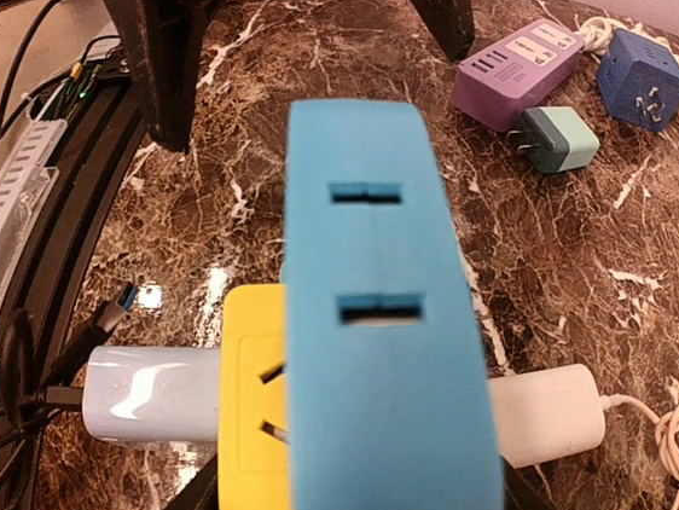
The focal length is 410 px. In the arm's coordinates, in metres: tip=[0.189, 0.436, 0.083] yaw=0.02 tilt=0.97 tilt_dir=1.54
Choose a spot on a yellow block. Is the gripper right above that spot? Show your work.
Yellow block: at (254, 485)
Going straight down, the gripper lands at: (348, 482)
Gap right in the picture ≈ -0.022 m
Gap up in the picture ≈ -0.003 m
Picture right, in the arm's axes = (cos(yaw), sin(yaw)) = (cos(0.02), sin(0.02)) = (1.000, 0.020)
Picture up, in the arm's axes = (-sin(yaw), cos(yaw)) = (-0.020, 1.000)
Move = gap right × picture right + gap up × picture up = -0.022 × (1.000, 0.020) + (-0.003) × (-0.020, 1.000) = (-0.022, -0.003) m
New position = tip + move = (0.189, 0.436) + (-0.022, -0.003) = (0.167, 0.433) m
Distance to move = √((-0.022)² + (-0.003)²) = 0.022 m
Lined up (within 0.02 m)? 0.022 ≥ 0.02, so no
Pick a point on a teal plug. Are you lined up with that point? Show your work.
Teal plug: at (552, 134)
Going straight down, the gripper lands at: (348, 482)
Gap right in the picture ≈ 0.124 m
Gap up in the picture ≈ 0.183 m
Picture right, in the arm's axes = (cos(yaw), sin(yaw)) = (cos(0.02), sin(0.02)) = (1.000, 0.020)
Picture up, in the arm's axes = (-sin(yaw), cos(yaw)) = (-0.020, 1.000)
Move = gap right × picture right + gap up × picture up = 0.124 × (1.000, 0.020) + 0.183 × (-0.020, 1.000) = (0.120, 0.185) m
New position = tip + move = (0.189, 0.436) + (0.120, 0.185) = (0.309, 0.621) m
Distance to move = √(0.120² + 0.185²) = 0.221 m
Lined up (within 0.02 m)? 0.221 ≥ 0.02, so no
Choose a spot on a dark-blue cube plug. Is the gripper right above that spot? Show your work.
Dark-blue cube plug: at (643, 82)
Going straight down, the gripper lands at: (348, 482)
Gap right in the picture ≈ 0.228 m
Gap up in the picture ≈ 0.247 m
Picture right, in the arm's axes = (cos(yaw), sin(yaw)) = (cos(0.02), sin(0.02)) = (1.000, 0.020)
Picture up, in the arm's axes = (-sin(yaw), cos(yaw)) = (-0.020, 1.000)
Move = gap right × picture right + gap up × picture up = 0.228 × (1.000, 0.020) + 0.247 × (-0.020, 1.000) = (0.223, 0.252) m
New position = tip + move = (0.189, 0.436) + (0.223, 0.252) = (0.412, 0.688) m
Distance to move = √(0.223² + 0.252²) = 0.337 m
Lined up (within 0.02 m)? 0.337 ≥ 0.02, so no
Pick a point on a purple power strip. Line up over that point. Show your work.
Purple power strip: at (506, 79)
Going straight down, the gripper lands at: (348, 482)
Gap right in the picture ≈ 0.104 m
Gap up in the picture ≈ 0.232 m
Picture right, in the arm's axes = (cos(yaw), sin(yaw)) = (cos(0.02), sin(0.02)) = (1.000, 0.020)
Picture up, in the arm's axes = (-sin(yaw), cos(yaw)) = (-0.020, 1.000)
Move = gap right × picture right + gap up × picture up = 0.104 × (1.000, 0.020) + 0.232 × (-0.020, 1.000) = (0.099, 0.234) m
New position = tip + move = (0.189, 0.436) + (0.099, 0.234) = (0.288, 0.670) m
Distance to move = √(0.099² + 0.234²) = 0.254 m
Already lined up (within 0.02 m)? 0.254 ≥ 0.02, so no
